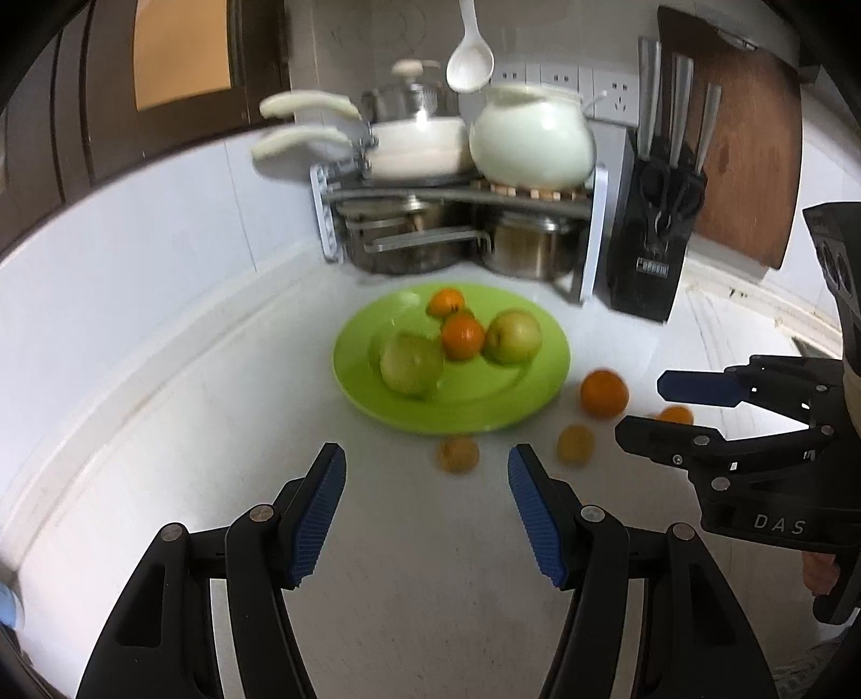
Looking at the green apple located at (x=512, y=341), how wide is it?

Roughly 0.049 m

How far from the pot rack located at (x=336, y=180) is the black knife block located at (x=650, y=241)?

Roughly 0.442 m

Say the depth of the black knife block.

Roughly 0.298 m

